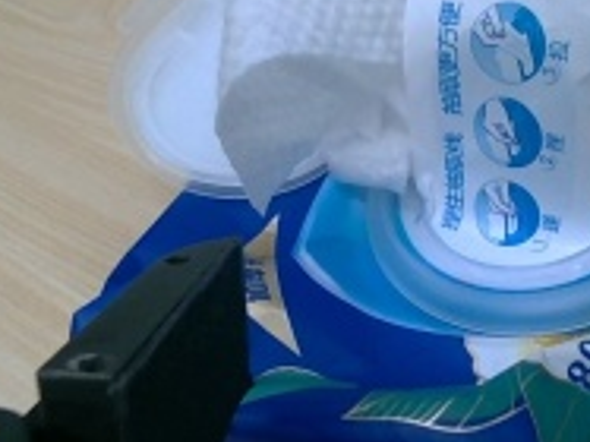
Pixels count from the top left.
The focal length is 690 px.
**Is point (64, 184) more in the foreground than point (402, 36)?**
no

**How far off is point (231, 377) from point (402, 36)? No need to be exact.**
about 3 inches

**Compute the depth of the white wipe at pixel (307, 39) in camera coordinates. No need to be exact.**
about 5 inches

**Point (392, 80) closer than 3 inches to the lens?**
no

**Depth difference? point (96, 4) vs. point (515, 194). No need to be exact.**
about 7 inches

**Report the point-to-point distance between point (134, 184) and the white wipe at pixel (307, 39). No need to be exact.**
about 5 inches

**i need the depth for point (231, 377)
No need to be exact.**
about 4 inches

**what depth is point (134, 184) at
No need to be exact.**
about 9 inches

